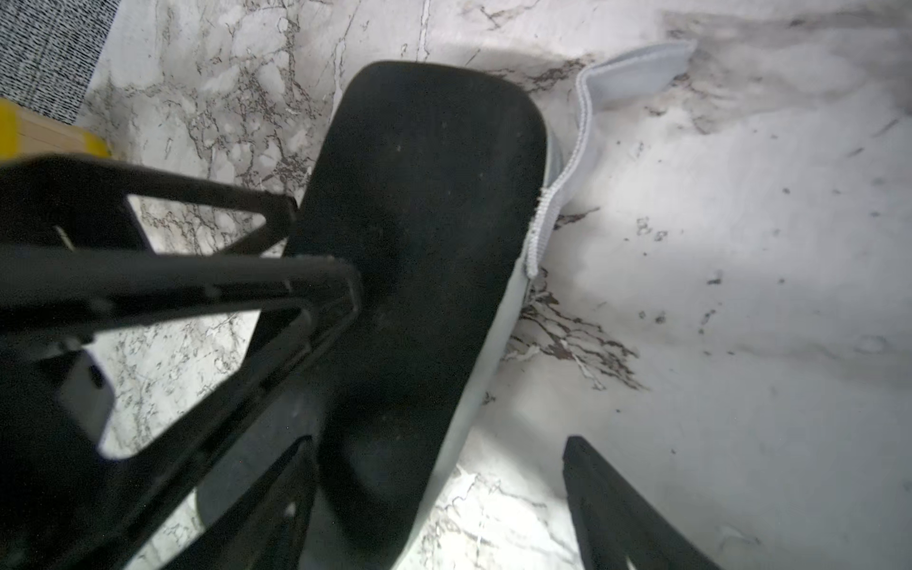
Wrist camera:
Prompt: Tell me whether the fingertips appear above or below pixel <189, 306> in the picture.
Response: Below

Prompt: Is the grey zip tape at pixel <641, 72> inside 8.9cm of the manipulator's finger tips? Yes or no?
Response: No

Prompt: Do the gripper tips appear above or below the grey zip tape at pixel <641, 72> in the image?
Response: Below

